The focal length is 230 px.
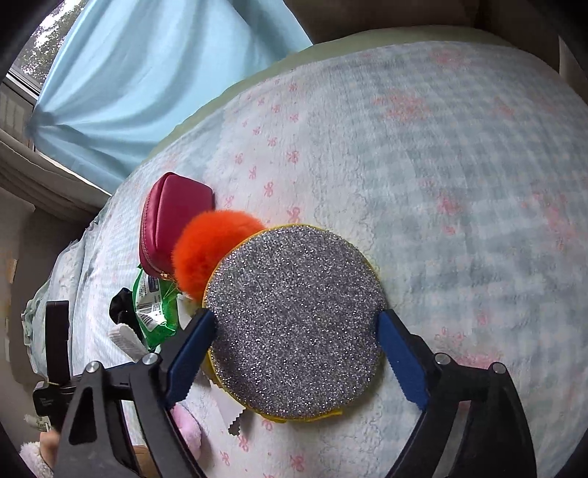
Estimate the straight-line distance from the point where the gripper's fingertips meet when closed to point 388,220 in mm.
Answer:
80

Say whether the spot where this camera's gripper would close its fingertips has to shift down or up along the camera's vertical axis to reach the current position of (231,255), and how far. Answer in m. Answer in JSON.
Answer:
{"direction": "up", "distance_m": 0.034}

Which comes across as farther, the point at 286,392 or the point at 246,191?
the point at 246,191

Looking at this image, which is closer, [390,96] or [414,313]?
[414,313]

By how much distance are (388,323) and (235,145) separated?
0.251 m

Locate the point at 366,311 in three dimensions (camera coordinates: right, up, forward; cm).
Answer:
(3.4, -2.9, 10.1)

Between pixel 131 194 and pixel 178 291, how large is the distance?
1.288ft

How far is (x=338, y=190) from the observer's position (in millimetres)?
156

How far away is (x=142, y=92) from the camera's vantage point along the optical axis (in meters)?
0.490

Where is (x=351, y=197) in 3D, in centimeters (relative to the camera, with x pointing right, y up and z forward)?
(3.9, 3.7, 14.9)

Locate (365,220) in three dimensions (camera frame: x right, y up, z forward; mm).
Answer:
(46, 20, 140)

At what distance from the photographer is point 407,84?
0.153m

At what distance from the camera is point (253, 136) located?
232 mm

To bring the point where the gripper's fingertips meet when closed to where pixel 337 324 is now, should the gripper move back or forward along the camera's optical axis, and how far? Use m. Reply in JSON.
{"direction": "back", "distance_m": 0.030}

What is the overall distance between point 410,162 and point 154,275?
0.726 feet

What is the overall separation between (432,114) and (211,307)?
0.209 m

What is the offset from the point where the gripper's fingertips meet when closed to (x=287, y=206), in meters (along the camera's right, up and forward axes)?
(-0.006, 0.072, 0.045)

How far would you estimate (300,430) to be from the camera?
114mm

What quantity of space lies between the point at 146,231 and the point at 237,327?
12.5 centimetres

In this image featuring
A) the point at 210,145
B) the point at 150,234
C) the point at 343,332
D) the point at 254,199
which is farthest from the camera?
the point at 210,145

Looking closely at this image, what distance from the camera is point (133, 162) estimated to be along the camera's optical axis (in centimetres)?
80.9

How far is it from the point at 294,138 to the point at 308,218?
0.094 meters

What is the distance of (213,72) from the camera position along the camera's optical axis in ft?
1.607

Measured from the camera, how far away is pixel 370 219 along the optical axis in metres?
0.138

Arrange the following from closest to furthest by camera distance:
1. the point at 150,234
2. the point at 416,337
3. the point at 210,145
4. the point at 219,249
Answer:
the point at 416,337 → the point at 219,249 → the point at 150,234 → the point at 210,145

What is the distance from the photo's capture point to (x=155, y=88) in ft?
1.620

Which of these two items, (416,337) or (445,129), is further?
(445,129)
